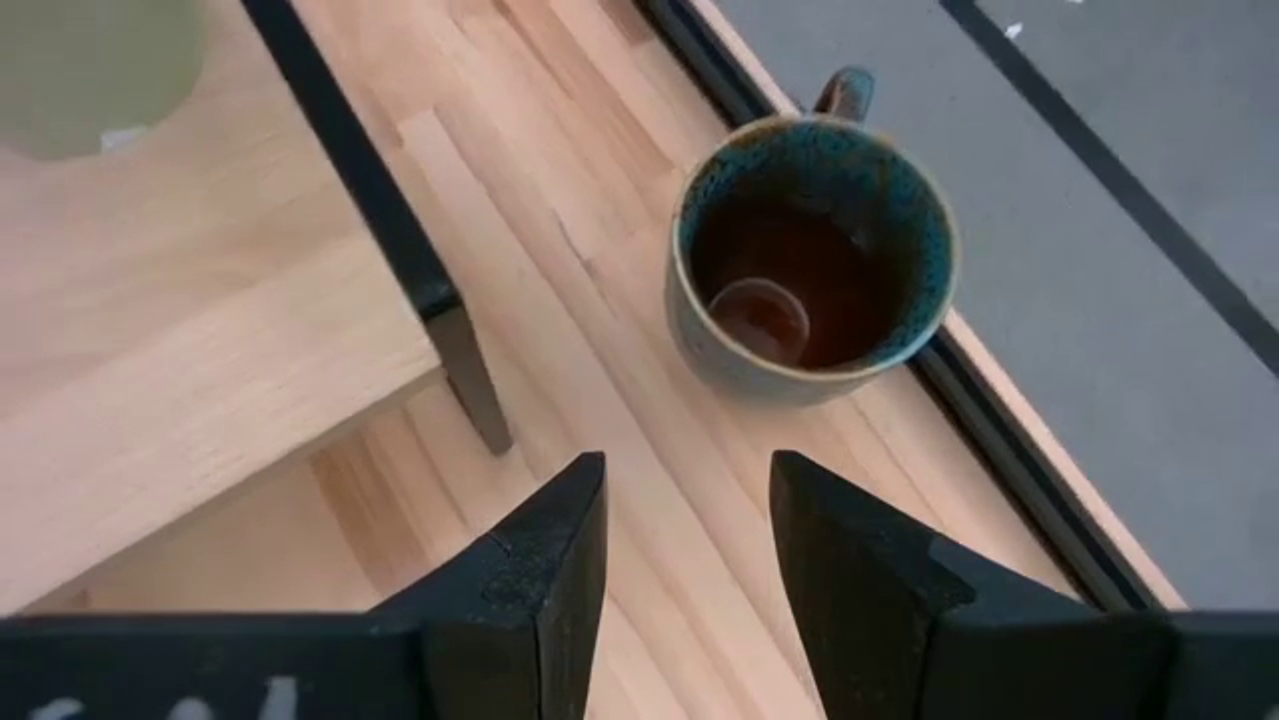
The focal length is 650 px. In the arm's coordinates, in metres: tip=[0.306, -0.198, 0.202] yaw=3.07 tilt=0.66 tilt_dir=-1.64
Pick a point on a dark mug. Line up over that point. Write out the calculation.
Dark mug: pixel (814, 239)
Going straight down, the gripper lands at: (657, 535)
Gap right in the picture ≈ 0.067 m
Gap up in the picture ≈ 0.123 m
Picture right, in the arm's axes = (cos(yaw), sin(yaw)) = (cos(3.07), sin(3.07)) = (-0.997, 0.072)
Picture up, in the arm's axes = (-sin(yaw), cos(yaw)) = (-0.072, -0.997)
Move = gap right × picture right + gap up × picture up = 0.067 × (-0.997, 0.072) + 0.123 × (-0.072, -0.997) = (-0.076, -0.118) m
Target = tip + move = (0.306, -0.198) + (-0.076, -0.118) = (0.230, -0.316) m
Distance to move = √((-0.076)² + (-0.118)²) = 0.140 m
Lined up before the move (within 0.02 m)? 0.140 ≥ 0.02, so no
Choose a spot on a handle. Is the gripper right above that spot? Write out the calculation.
Handle: pixel (846, 97)
Going straight down, the gripper lands at: (657, 535)
Gap right in the picture ≈ 0.071 m
Gap up in the picture ≈ 0.159 m
Picture right, in the arm's axes = (cos(yaw), sin(yaw)) = (cos(3.07), sin(3.07)) = (-0.997, 0.072)
Picture up, in the arm's axes = (-sin(yaw), cos(yaw)) = (-0.072, -0.997)
Move = gap right × picture right + gap up × picture up = 0.071 × (-0.997, 0.072) + 0.159 × (-0.072, -0.997) = (-0.082, -0.153) m
Target = tip + move = (0.306, -0.198) + (-0.082, -0.153) = (0.224, -0.351) m
Distance to move = √((-0.082)² + (-0.153)²) = 0.174 m
Lined up (within 0.02 m)? 0.174 ≥ 0.02, so no
